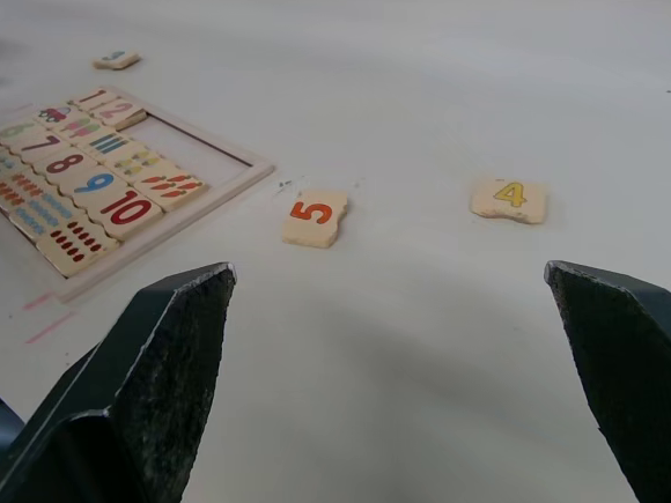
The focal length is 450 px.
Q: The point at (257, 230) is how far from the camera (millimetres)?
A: Around 224 millimetres
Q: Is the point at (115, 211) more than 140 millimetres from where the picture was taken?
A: Yes
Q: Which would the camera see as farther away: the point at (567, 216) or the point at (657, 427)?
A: The point at (567, 216)
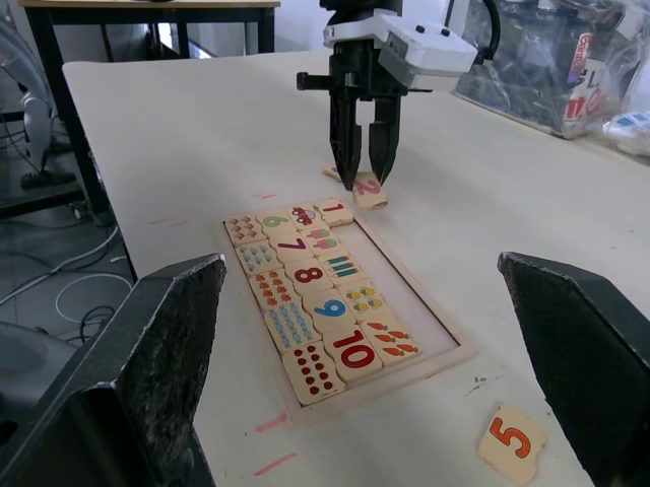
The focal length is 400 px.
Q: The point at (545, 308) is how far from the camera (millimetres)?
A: Around 82 millimetres
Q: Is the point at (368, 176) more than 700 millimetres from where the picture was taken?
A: No
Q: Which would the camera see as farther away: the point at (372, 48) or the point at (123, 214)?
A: The point at (123, 214)
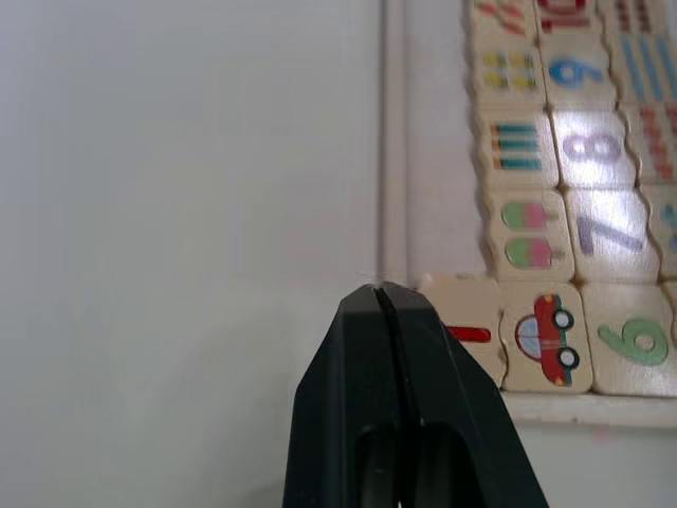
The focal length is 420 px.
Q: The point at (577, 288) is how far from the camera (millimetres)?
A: Around 140 millimetres
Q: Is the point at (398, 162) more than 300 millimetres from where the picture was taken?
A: No
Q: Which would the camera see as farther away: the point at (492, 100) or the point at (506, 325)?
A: The point at (492, 100)
